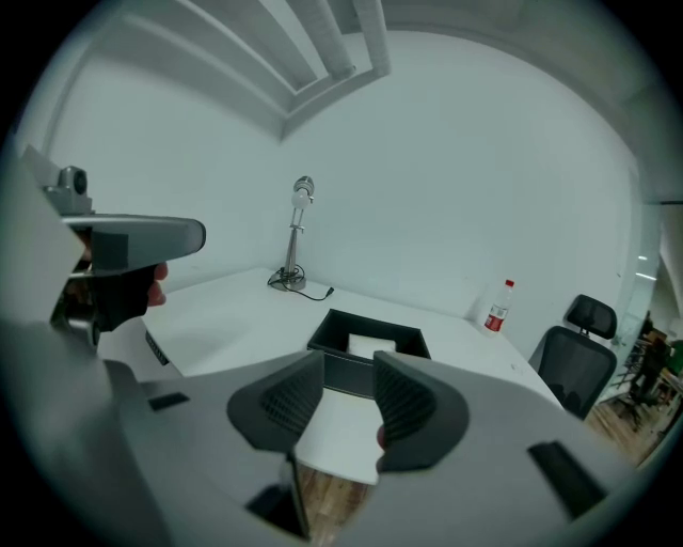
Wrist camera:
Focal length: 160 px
For point (303, 335) and the tissue at (372, 345), which is farther from the camera?
Point (303, 335).
How far away from the viewer does point (408, 267) sit?
63.9 cm.
What is the depth value of point (327, 232)?
71.8 cm.
